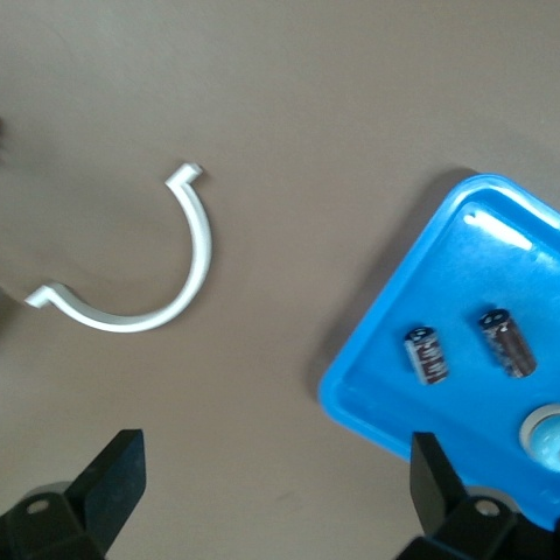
Suppose the gripper doesn't move. Would the tray at (x=372, y=392) need to move left to come in line with it?
Yep
The camera is staying still. Which way should the capacitors move so it's centred from side to side in the photo?
Left
Is 14 inches of forward travel enough to carry the fingertips beyond the point where they line up with the capacitors?
Yep
